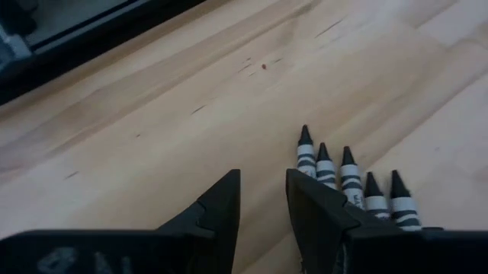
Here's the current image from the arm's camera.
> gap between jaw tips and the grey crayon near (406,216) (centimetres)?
5.9
